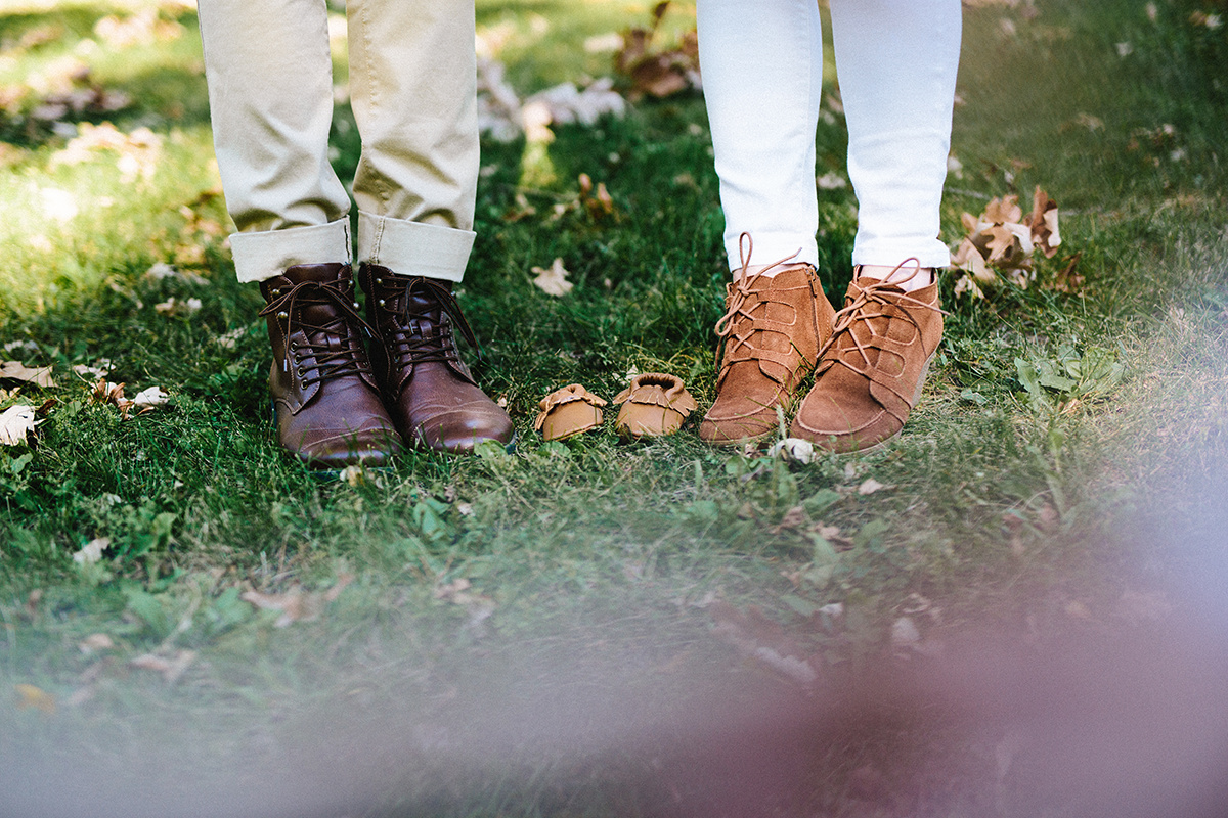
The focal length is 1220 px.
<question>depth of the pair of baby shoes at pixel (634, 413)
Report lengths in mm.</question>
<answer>1114 mm from the camera.</answer>
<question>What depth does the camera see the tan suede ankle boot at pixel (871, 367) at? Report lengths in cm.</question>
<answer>110.3 cm or so.</answer>
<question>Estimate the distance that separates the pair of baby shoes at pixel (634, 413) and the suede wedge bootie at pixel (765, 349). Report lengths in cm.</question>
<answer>About 13.8 cm.</answer>
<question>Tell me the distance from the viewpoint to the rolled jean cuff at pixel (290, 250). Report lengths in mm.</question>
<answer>Approximately 1130 mm.</answer>
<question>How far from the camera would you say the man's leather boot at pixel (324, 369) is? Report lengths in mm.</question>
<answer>Approximately 1136 mm.</answer>
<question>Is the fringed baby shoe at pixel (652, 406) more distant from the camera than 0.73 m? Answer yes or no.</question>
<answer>yes</answer>
